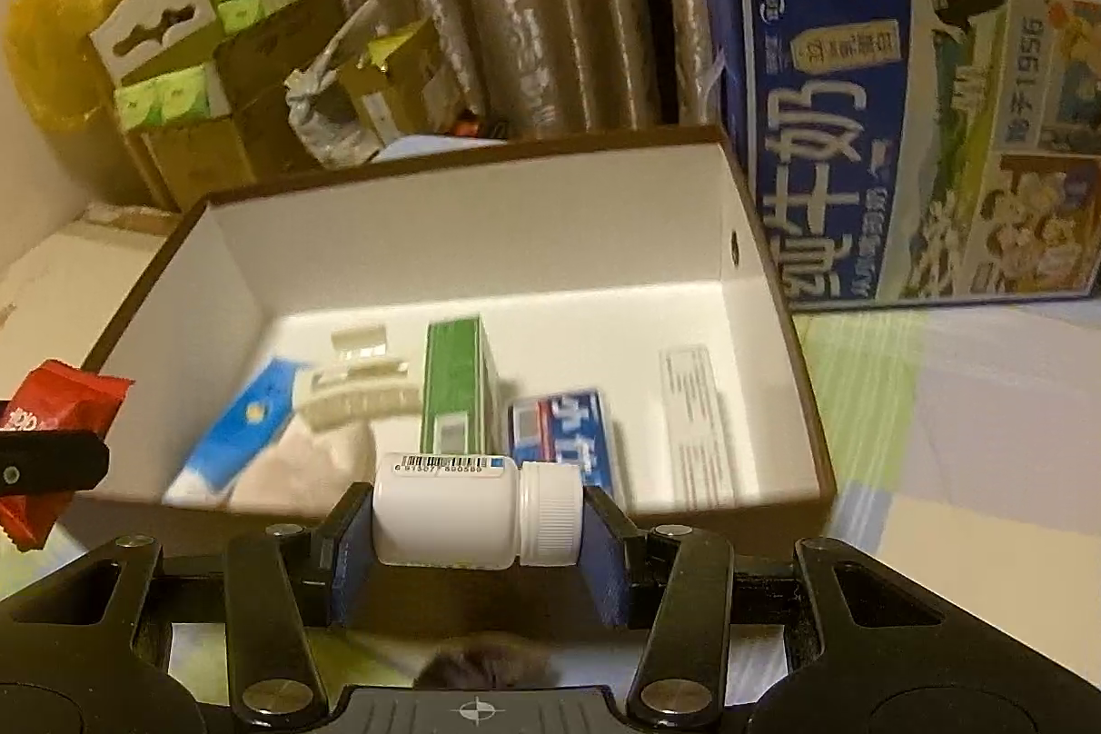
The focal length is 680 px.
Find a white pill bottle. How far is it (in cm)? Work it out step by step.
Location: (440, 510)
Endpoints: (476, 568), (478, 455)
Size in pixels = sqrt((478 - 476)^2 + (568 - 455)^2) = 113 px
Actual size ≈ 2.3 cm
Distance from the camera = focal length * actual size / size in pixels = 680 * 2.3 / 113 = 13.8 cm
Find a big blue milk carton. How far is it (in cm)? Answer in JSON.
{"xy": [929, 104], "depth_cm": 28.2}
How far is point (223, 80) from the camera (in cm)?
103.8
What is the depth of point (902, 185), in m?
0.318
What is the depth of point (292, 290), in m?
0.485
